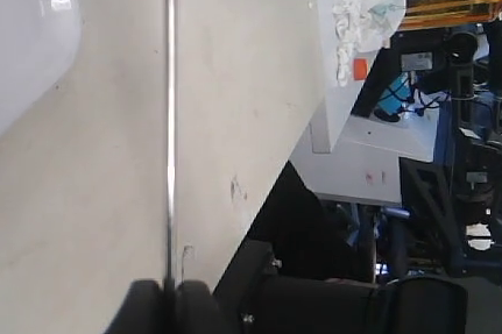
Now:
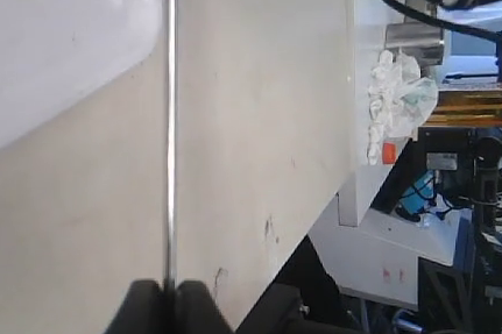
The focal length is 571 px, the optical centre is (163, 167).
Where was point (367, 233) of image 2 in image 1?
[348, 139]
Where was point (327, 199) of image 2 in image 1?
[297, 137]
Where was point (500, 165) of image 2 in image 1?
[475, 58]
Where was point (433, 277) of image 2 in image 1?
[415, 174]
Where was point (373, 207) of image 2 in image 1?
[353, 114]
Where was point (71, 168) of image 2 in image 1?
[2, 207]
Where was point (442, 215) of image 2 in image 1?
[421, 111]
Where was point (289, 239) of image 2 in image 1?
[258, 191]
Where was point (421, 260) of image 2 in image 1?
[401, 159]
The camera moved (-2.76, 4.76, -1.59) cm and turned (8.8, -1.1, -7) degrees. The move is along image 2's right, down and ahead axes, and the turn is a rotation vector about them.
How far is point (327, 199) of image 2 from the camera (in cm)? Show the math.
Same point in image 1: (297, 137)
Lens distortion: small
Corrected for the turn = (297, 137) rotated by (-8.8, 1.1, 7) degrees = (307, 242)
Disparity in y = 242 - 199 = 43 px
Pixels from centre = 242 - 167 = 75 px
Depth = (focal length * move down - pixels from centre * move ahead) / disparity = (571 * 4.76 - 75 * (-1.59)) / 43 = (2717.96 - (-119.25)) / 43 = 2837.21 / 43 = 66.0 cm
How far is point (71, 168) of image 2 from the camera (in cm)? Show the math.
Same point in image 1: (2, 207)
Lens distortion: small
Corrected for the turn = (2, 207) rotated by (-8.8, 1.1, 7) degrees = (2, 276)
Disparity in y = 276 - 168 = 108 px
Pixels from centre = 276 - 167 = 109 px
Depth = (focal length * move down - pixels from centre * move ahead) / disparity = (571 * 4.76 - 109 * (-1.59)) / 108 = (2717.96 - (-173.31)) / 108 = 2891.27 / 108 = 26.8 cm
